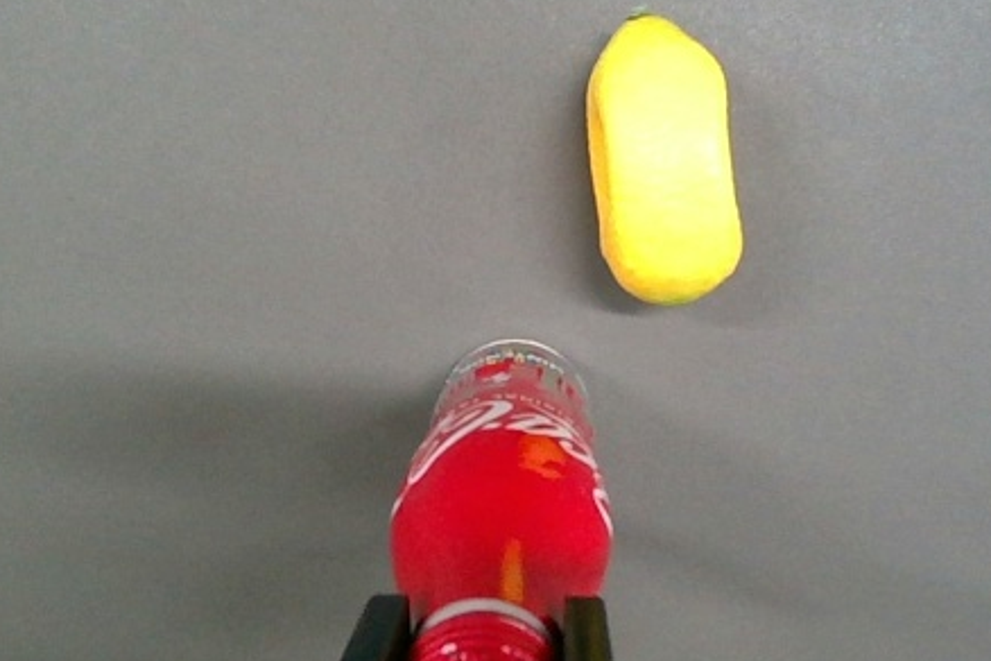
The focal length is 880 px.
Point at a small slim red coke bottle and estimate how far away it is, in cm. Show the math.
Pixel: (501, 514)
Edges: (397, 582), (600, 582)
Span in pixels = 600 - 397 = 203 px
Real span ~ 4.2 cm
Distance from the camera = focal length * real span / span in pixels = 880 * 4.2 / 203 = 18.2 cm
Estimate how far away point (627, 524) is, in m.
0.317
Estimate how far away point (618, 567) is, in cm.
32.0
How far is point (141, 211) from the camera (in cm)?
29.3
